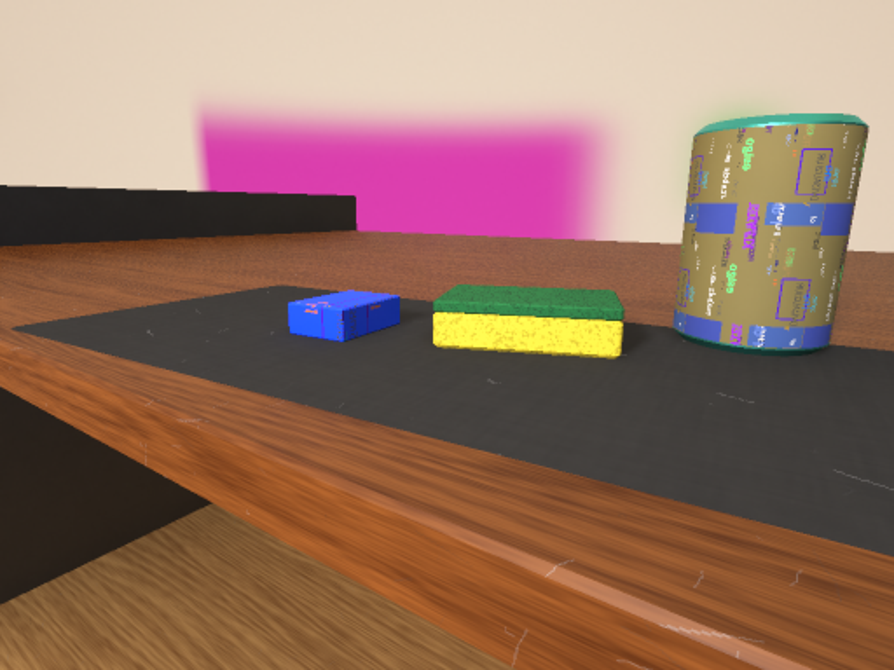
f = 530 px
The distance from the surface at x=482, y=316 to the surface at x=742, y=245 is 126 mm.
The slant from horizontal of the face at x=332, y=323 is 90°.
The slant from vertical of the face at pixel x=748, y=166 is 0°.
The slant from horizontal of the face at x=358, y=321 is 90°.
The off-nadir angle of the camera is 76°.
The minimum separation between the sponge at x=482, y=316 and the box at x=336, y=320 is 33 mm.
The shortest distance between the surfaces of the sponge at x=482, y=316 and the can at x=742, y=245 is 33 mm.
